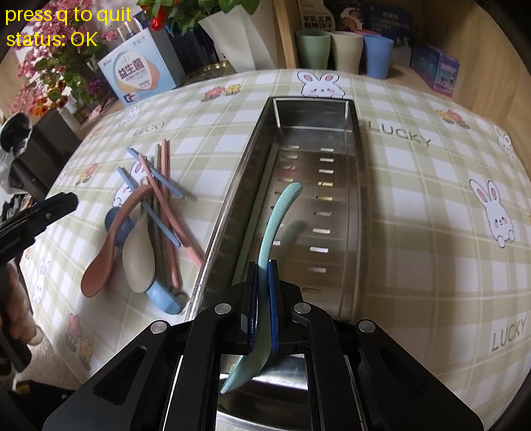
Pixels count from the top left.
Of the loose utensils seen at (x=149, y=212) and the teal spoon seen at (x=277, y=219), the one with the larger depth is the loose utensils.
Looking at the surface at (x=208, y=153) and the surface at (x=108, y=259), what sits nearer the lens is the surface at (x=108, y=259).
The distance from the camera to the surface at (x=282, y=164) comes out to 7.9 inches.
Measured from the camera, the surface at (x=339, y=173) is 7.2 inches away.
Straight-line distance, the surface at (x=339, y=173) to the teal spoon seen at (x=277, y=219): 3.7 inches.
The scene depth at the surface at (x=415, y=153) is 7.0 inches.
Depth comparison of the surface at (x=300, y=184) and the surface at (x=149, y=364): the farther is the surface at (x=300, y=184).
